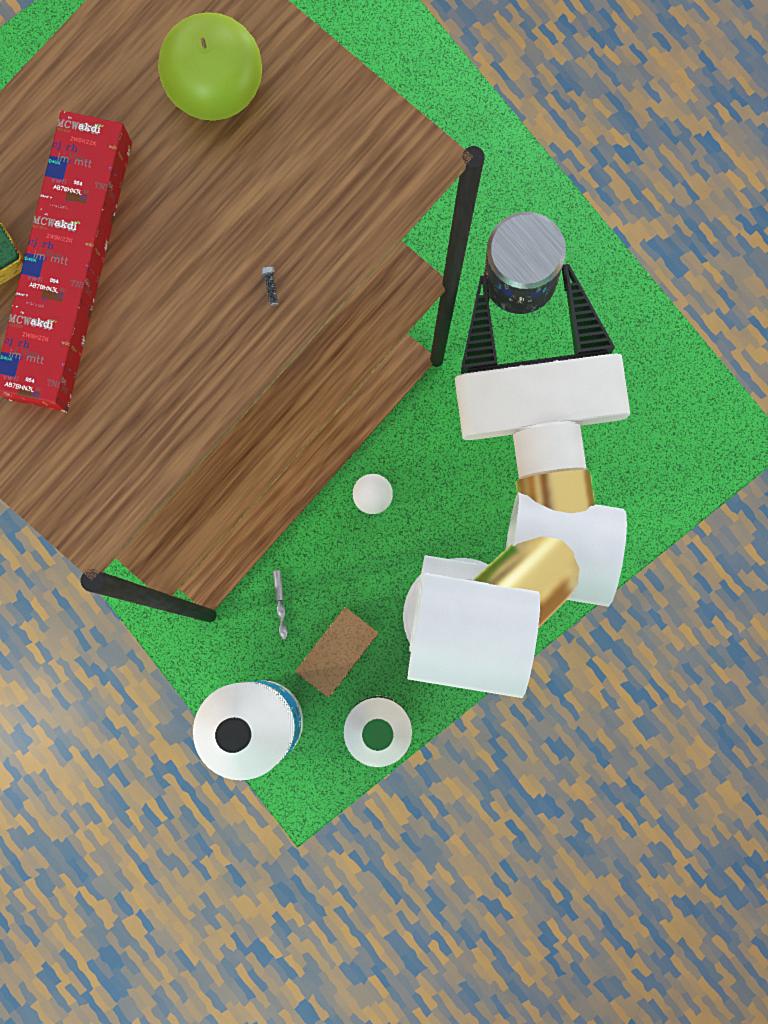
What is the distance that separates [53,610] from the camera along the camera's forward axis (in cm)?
233.6

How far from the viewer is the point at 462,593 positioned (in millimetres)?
1236

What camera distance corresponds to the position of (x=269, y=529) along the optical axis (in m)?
1.55

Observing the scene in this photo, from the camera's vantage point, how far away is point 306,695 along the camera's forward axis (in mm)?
1543

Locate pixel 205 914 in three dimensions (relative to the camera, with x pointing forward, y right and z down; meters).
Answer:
(2.285, -0.284, 0.641)

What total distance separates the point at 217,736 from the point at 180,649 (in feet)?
1.08

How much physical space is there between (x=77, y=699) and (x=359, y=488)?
3.207 ft

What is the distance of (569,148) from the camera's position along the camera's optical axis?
2422 mm

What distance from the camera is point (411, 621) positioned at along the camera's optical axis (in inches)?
59.73

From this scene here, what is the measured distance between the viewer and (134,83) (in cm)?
95.5

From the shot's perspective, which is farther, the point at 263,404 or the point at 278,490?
the point at 278,490

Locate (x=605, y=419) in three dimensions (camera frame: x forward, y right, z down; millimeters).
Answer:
(1379, 213, -89)

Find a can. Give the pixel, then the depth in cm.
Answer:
[524, 262], 134.2 cm

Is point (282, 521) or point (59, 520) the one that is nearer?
point (59, 520)

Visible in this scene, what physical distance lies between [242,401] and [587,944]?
1603 mm

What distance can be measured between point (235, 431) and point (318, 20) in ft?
2.03

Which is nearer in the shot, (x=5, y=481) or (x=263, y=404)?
(x=5, y=481)

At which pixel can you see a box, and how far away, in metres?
[336, 652], 1.519 metres

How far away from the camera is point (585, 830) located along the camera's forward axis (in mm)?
2301
